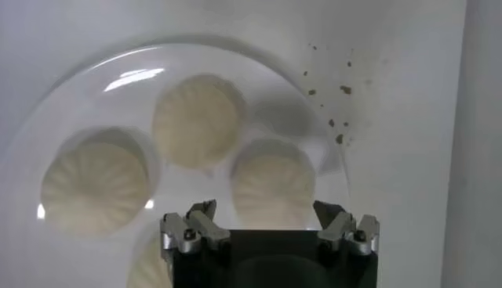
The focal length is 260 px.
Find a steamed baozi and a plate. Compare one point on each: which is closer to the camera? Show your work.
Steamed baozi: pixel (273, 183), depth ≈ 27.0 cm
Plate: pixel (46, 117), depth ≈ 21.5 cm
Depths: 21.5 < 27.0
Answer: plate
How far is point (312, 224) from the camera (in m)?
0.279
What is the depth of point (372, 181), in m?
0.294
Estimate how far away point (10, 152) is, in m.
0.209
